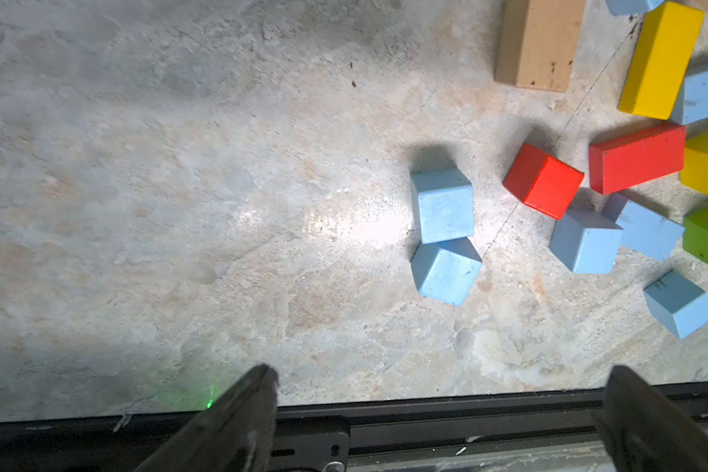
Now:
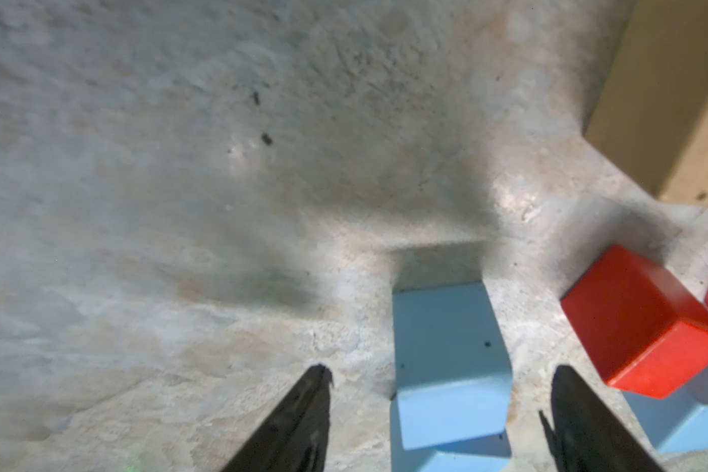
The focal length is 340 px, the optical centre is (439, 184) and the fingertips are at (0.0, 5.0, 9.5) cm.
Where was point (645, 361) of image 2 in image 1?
[539, 184]
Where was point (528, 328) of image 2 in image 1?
[487, 204]
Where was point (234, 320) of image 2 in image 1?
[328, 191]
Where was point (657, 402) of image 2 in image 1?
[558, 224]
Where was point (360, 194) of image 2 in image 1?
[393, 113]
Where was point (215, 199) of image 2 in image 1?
[329, 114]
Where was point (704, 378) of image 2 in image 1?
[586, 215]
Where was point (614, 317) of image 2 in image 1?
[524, 171]
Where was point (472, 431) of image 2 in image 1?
[457, 231]
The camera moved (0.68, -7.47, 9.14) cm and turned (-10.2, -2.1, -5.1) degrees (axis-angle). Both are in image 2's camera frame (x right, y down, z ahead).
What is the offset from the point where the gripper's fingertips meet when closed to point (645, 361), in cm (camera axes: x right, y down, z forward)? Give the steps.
Same point in image 1: (539, 184)
Lens distortion: small
Without the rotation = (539, 184) rotated by (10.2, 2.1, 5.1) degrees = (557, 132)
Disparity in y = 132 - 361 = -229 px
Pixels from centre = 132 - 184 = -52 px
Depth = (focal length * move down - pixels from centre * move ahead) / disparity = (340 * (-7.47) - (-52) * 9.14) / (-229) = (-2539.8 - (-475.28)) / (-229) = -2064.52 / (-229) = 9.0 cm
Right of the camera ≈ 5.5 cm
Down from the camera ≈ 4.4 cm
Offset = (right, down, depth) - fingertips = (5.5, 4.4, 9.0) - (0.0, 5.0, 9.5) = (5.5, -0.6, -0.5) cm
If I closed now, would that point be between the fingertips? no
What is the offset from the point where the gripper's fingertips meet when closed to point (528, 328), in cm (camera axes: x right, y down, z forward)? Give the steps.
Same point in image 1: (487, 204)
Lens distortion: small
Without the rotation = (487, 204) rotated by (10.2, 2.1, 5.1) degrees = (501, 148)
Disparity in y = 148 - 328 = -180 px
Pixels from centre = 148 - 184 = -36 px
Depth = (focal length * move down - pixels from centre * move ahead) / disparity = (340 * (-7.47) - (-36) * 9.14) / (-180) = (-2539.8 - (-329.04)) / (-180) = -2210.76 / (-180) = 12.3 cm
Right of the camera ≈ 3.2 cm
Down from the camera ≈ 4.9 cm
Offset = (right, down, depth) - fingertips = (3.2, 4.9, 12.3) - (0.0, 5.0, 9.5) = (3.2, -0.1, 2.8) cm
If I closed now, would that point be between the fingertips? no
